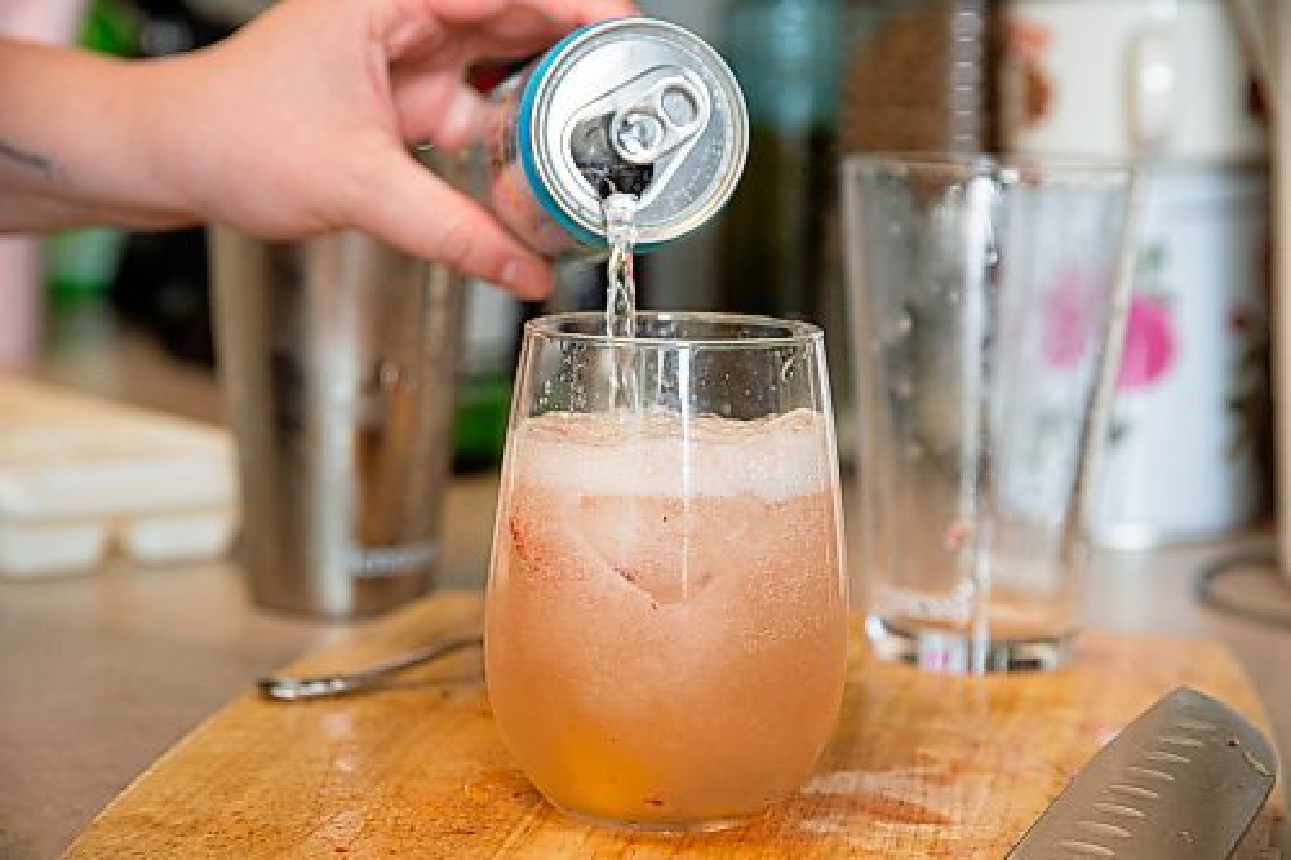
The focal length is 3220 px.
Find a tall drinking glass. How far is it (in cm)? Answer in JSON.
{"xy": [667, 566], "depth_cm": 75.7}
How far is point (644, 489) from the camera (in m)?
0.758
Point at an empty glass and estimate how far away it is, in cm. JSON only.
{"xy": [979, 393], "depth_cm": 97.9}
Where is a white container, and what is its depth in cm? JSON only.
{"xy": [1191, 365], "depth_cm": 116.3}
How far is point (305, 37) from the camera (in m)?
0.862
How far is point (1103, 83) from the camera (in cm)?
115.6
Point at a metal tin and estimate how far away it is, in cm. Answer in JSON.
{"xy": [618, 135], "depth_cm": 78.1}
